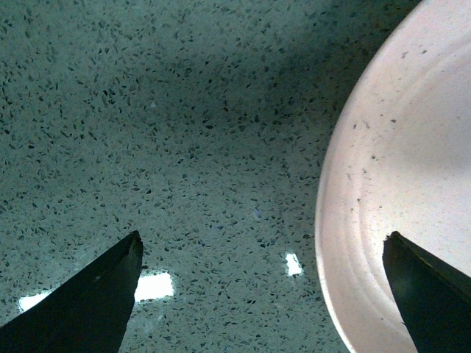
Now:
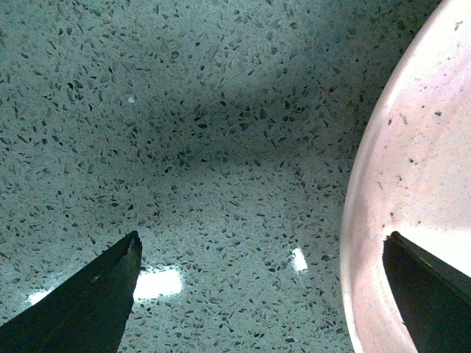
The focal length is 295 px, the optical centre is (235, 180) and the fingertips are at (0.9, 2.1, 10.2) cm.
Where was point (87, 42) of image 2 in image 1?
[121, 59]
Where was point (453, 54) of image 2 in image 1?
[403, 75]
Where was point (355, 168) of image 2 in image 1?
[327, 159]
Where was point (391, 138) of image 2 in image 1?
[357, 139]
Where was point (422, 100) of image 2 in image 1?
[380, 110]
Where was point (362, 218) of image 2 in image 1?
[334, 202]
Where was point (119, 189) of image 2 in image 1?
[140, 176]
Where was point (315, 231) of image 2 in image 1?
[298, 214]
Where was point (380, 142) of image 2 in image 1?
[348, 141]
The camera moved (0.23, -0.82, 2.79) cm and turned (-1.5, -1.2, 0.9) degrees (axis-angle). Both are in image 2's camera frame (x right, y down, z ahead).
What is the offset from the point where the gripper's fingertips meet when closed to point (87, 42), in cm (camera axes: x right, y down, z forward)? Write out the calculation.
Match in image 1: (121, 59)
Lens distortion: small
Without the rotation = (121, 59) rotated by (1.5, 1.2, -0.9) degrees = (125, 53)
Disparity in x = 125 − 87 = 38 px
Pixels from centre = 125 − 235 = -110 px
Depth = (focal length × move right − pixels from centre × move ahead) / disparity = (295 × 0.23 − (-110) × 2.79) / 38 = (67.85 − (-306.9)) / 38 = 374.75 / 38 = 9.9 cm
Right of the camera = (x − centre x) × depth / focal length = (87 − 235) × 9.9 / 295 = -5.0 cm
Down from the camera = (y − centre y) × depth / focal length = (42 − 180) × 9.9 / 295 = -4.6 cm
Offset = (right, down, depth) − fingertips = (-5.0, -4.6, 9.9) − (0.9, 2.1, 10.2) = (-5.9, -6.7, -0.3) cm
Would the fingertips close on that exact spot? no
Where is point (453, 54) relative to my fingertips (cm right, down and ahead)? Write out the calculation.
Match in image 1: (403, 75)
Lens distortion: small
Without the rotation = (403, 75) rotated by (1.5, 1.2, -0.9) degrees = (411, 62)
Disparity in x = 411 − 453 = -42 px
Pixels from centre = 411 − 235 = 176 px
Depth = (focal length × move right − pixels from centre × move ahead) / disparity = (295 × 0.23 − 176 × 2.79) / (-42) = (67.85 − 491.04) / (-42) = -423.19 / (-42) = 10.1 cm
Right of the camera ≈ 7.6 cm
Down from the camera ≈ -4.4 cm
Offset = (right, down, depth) − fingertips = (7.6, -4.4, 10.1) − (0.9, 2.1, 10.2) = (6.7, -6.5, -0.1) cm
Would the fingertips close on that exact spot? no
